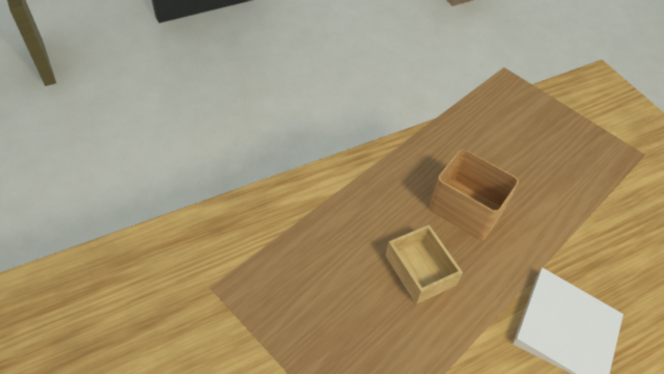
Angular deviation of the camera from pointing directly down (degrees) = 37
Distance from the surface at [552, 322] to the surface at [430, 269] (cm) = 14.3
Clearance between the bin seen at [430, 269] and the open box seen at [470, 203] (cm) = 4.1
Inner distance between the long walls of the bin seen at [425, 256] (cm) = 4.8
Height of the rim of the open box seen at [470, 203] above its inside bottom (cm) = 5.8
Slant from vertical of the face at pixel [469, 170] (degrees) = 0
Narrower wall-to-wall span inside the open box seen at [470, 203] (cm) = 6.0
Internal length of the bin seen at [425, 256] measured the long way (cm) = 6.3
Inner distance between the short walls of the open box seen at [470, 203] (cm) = 7.7
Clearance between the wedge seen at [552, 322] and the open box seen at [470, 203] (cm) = 7.2
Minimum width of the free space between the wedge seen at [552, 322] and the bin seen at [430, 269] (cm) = 7.9
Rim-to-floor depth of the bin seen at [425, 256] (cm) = 2.8
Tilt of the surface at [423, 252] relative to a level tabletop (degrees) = 1
